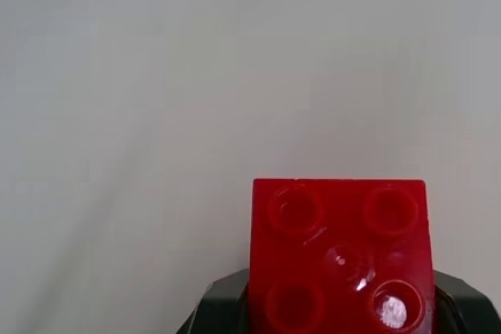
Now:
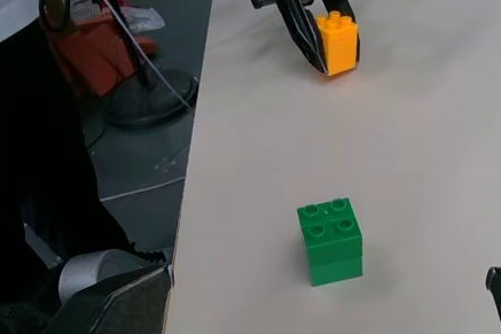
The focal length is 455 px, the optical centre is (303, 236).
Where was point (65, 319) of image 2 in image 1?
on the gripper
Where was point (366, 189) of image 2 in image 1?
out of view
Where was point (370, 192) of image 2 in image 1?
out of view
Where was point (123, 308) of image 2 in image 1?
on the gripper
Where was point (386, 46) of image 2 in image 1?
out of view
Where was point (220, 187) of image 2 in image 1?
out of view
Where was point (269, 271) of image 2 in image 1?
out of view
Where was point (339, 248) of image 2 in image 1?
out of view
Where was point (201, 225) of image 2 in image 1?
out of view
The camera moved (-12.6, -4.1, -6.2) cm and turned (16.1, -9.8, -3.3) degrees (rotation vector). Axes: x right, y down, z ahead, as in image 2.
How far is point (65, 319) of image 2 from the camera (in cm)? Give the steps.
Same point in image 1: it moves with the camera, so can't triangulate
Estimated depth ≈ 6.9 cm
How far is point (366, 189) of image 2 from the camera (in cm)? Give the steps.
Same point in image 1: out of view, so can't triangulate
Estimated depth ≈ 30.6 cm
